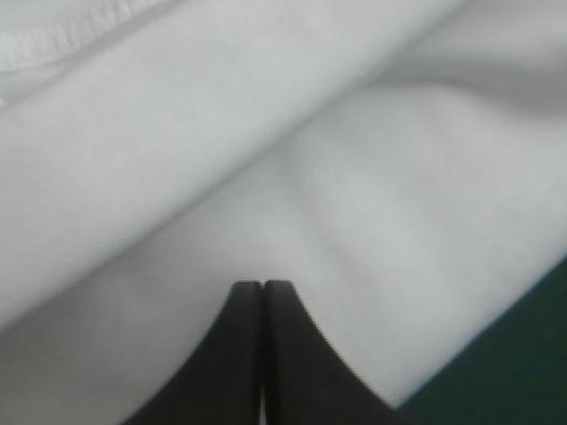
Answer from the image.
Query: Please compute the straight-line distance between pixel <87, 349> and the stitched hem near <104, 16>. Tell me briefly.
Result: approx 8.3 centimetres
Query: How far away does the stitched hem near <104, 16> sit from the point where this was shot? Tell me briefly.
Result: About 13.4 centimetres.
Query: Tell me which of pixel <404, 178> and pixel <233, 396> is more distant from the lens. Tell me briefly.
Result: Pixel <404, 178> sits farther back.
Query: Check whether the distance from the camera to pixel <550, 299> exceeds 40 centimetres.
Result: Nope.
